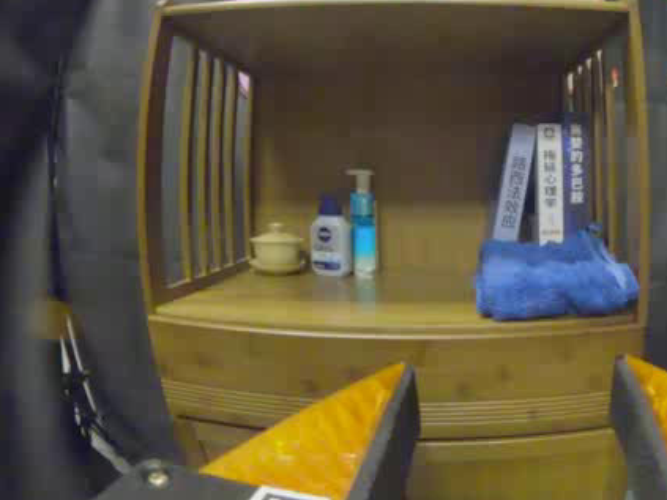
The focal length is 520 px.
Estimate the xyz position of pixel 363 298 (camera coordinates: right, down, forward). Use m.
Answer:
(0.036, 0.071, 0.658)

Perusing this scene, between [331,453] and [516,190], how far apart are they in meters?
0.633

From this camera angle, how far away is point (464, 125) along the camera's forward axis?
825 mm

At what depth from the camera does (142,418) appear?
101.4 centimetres

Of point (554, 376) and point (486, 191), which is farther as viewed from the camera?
point (486, 191)

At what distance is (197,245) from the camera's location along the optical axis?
758 mm

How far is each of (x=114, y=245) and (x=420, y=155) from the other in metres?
0.618

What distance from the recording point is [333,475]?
0.100 meters

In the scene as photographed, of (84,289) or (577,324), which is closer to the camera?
(577,324)

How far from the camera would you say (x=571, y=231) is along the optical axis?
2.112ft

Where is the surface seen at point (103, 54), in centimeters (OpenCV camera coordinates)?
(-50.5, -40.6, 91.4)

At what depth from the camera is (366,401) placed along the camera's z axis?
0.137m

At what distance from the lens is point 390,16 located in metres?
0.551

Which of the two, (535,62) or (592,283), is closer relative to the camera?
(592,283)

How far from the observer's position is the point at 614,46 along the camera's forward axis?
1.833 ft

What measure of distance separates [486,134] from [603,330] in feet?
1.567

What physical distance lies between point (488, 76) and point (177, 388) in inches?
28.75
